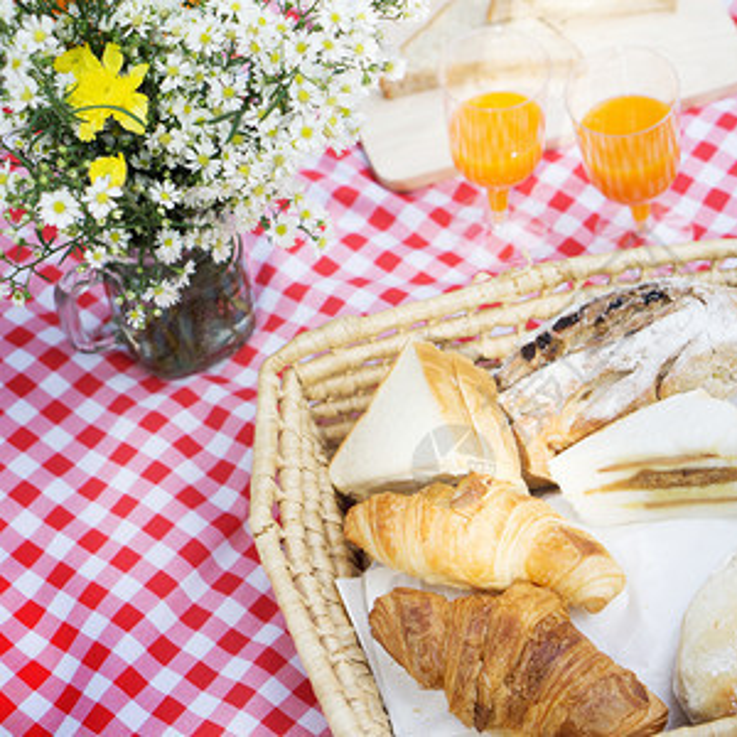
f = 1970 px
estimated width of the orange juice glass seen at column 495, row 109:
6.2 centimetres.
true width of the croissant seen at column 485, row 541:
5.7 centimetres.
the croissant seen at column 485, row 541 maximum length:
15.0 centimetres.
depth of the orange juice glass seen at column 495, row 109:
123.6 centimetres.
